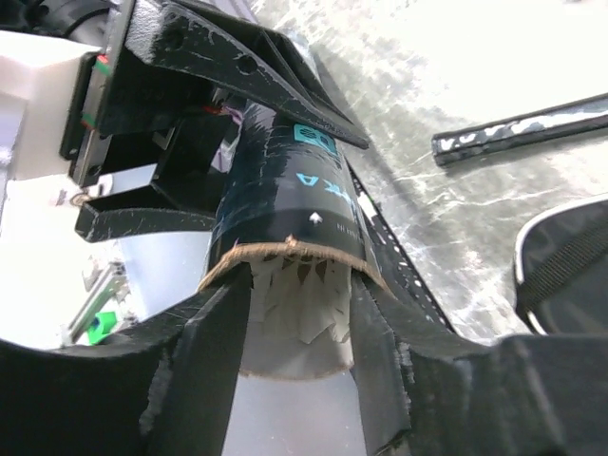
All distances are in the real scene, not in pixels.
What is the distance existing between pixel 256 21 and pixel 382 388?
1.824 ft

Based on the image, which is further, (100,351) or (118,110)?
(118,110)

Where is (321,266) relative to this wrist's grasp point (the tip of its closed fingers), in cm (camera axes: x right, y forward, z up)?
(1.0, 1.2, 0.1)

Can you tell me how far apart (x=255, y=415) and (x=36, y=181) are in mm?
596

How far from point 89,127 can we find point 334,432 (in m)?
0.371

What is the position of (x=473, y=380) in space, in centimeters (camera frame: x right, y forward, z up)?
(1.8, 4.2, -1.7)

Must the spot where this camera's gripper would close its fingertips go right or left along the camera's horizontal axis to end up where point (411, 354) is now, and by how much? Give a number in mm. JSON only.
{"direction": "right", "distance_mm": 22}

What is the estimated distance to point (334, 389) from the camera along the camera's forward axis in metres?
0.395

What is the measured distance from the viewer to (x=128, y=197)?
7.30 inches

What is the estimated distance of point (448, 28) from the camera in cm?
34.3

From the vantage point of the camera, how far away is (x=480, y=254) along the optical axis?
31.4cm

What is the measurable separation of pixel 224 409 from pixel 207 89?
0.519 ft

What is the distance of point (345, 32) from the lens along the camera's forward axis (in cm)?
42.0

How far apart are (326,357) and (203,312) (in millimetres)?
67

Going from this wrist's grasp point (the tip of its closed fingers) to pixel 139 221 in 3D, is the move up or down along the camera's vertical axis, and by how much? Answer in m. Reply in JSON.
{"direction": "up", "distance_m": 0.021}

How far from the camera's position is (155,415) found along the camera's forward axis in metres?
0.064

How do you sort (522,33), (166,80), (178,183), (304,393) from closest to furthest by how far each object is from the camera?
(166,80)
(178,183)
(522,33)
(304,393)

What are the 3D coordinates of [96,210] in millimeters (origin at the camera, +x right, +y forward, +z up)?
(-97, 167, 7)

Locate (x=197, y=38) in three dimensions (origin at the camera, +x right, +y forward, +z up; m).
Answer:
(-0.043, 0.138, 0.070)

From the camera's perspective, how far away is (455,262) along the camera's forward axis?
12.85 inches

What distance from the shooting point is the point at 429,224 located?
34.3 cm

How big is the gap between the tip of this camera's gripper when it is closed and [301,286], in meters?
0.015

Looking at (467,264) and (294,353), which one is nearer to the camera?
(294,353)

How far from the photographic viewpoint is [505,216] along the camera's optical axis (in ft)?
0.992

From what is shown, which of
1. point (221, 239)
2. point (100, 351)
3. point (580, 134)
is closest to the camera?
point (100, 351)

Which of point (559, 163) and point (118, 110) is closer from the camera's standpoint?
point (118, 110)

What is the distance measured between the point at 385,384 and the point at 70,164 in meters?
0.165
